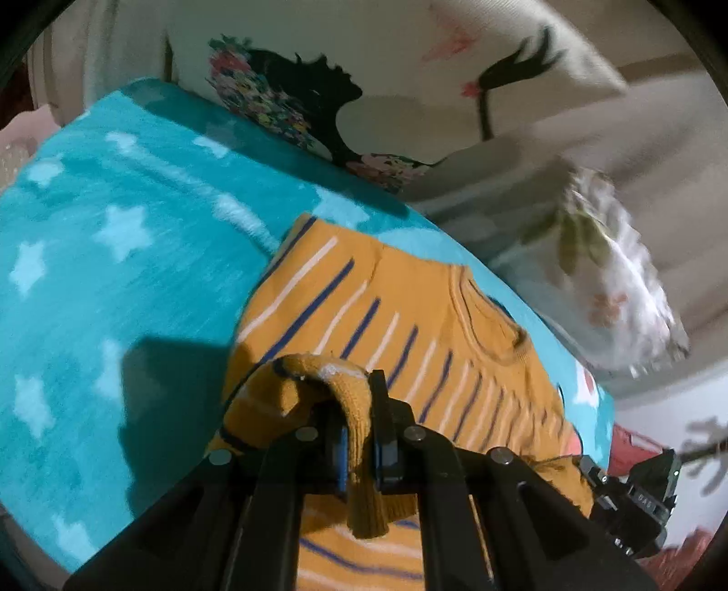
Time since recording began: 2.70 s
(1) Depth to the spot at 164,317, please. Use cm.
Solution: 15.9 cm.
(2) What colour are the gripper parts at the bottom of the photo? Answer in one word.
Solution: Black
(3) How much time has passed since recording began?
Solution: 2.70 seconds
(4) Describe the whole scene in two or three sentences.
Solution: A mustard-yellow sweater with dark blue and pale stripes lies on a turquoise blanket patterned with light stars. Black gripper parts reach in from the bottom, with part of the sweater bunched up at them. Behind are pale fabrics, one printed with a dark silhouette and flowers, and another with ruffled edges.
